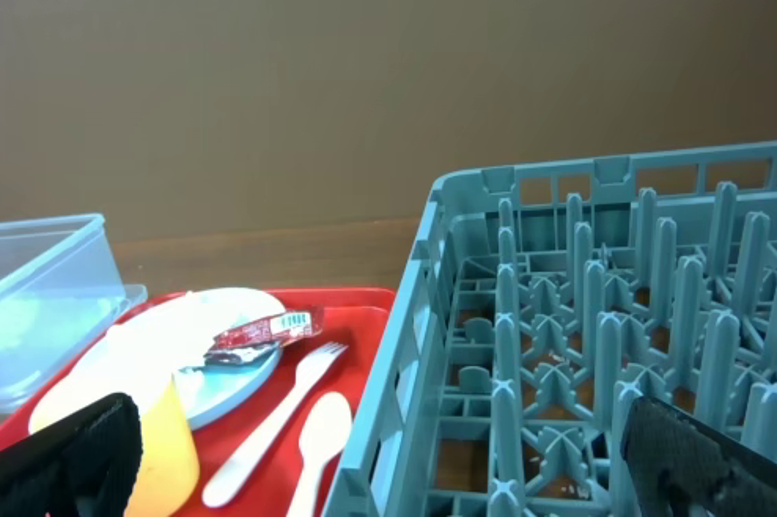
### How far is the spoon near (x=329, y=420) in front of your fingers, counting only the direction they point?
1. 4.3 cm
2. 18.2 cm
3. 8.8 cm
2. 18.2 cm

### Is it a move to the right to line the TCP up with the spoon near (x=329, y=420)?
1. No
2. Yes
1. No

